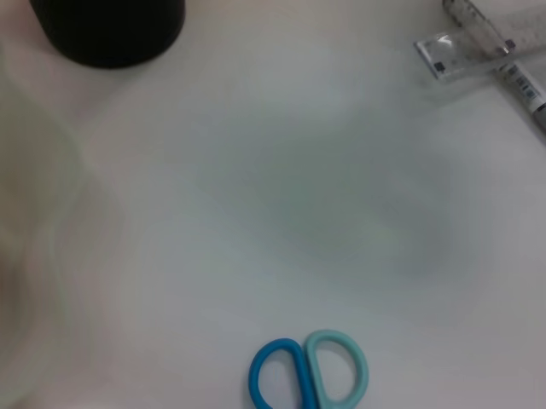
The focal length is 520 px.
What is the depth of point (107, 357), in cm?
23.1
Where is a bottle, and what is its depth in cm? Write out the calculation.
Pixel: (99, 33)
Edge pixels: (46, 34), (177, 34)
Size in pixels = 177 − 46 = 131 px
Physical size ≈ 6.7 cm
Depth = focal length × physical size / size in pixels = 520 × 6.7 / 131 = 26.6 cm
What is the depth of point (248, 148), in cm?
27.2
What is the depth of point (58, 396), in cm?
22.4
